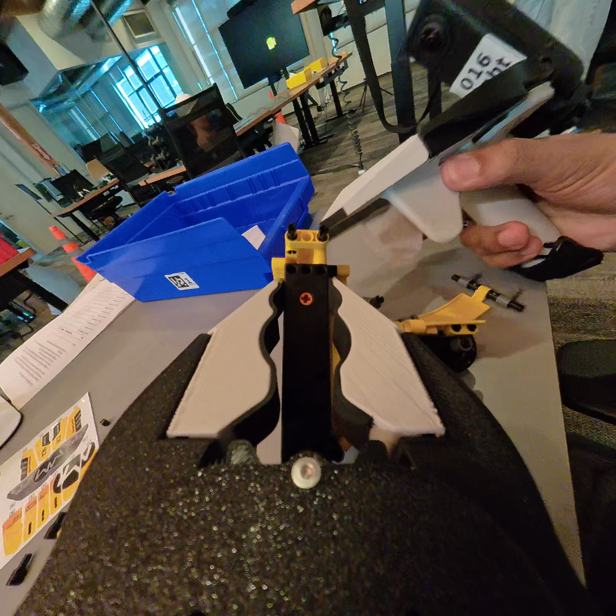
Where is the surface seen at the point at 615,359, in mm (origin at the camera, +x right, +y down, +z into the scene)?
(256, 43, 215)

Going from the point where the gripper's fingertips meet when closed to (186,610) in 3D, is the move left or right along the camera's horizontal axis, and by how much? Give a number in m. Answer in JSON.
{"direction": "left", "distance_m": 0.017}

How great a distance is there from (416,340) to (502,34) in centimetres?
20.2

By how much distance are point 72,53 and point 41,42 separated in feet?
1.477

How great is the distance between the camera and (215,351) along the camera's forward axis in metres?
0.086

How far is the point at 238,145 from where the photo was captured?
190.3 cm

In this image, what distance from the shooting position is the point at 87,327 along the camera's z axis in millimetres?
439

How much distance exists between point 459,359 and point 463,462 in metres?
0.108

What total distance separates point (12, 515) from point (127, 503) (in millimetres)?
315

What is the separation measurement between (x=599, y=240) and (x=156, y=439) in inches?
9.49

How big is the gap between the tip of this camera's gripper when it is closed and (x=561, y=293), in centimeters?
120.9

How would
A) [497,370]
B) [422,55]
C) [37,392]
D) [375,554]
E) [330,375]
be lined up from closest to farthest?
[375,554], [330,375], [497,370], [422,55], [37,392]

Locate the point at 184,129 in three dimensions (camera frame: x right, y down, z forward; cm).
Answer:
(-76.9, -111.0, 160.7)

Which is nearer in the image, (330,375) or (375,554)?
(375,554)

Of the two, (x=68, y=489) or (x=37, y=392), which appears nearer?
(x=68, y=489)

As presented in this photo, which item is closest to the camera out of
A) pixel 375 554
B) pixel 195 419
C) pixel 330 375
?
pixel 375 554

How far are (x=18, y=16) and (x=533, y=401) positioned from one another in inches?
316.85

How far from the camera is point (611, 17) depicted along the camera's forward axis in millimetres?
1129

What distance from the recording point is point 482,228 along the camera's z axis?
0.169m

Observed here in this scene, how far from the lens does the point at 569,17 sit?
38.04 inches

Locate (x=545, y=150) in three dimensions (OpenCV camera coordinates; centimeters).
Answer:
(12.2, -8.1, 13.3)

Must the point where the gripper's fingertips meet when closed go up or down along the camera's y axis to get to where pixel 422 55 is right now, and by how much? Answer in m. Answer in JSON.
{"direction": "up", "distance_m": 0.167}

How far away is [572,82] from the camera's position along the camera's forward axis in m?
0.156

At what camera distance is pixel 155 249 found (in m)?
0.303

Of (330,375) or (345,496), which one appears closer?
(345,496)

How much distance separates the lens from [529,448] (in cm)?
13.2

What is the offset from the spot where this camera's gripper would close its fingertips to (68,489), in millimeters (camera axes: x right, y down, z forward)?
(-204, 170, 68)
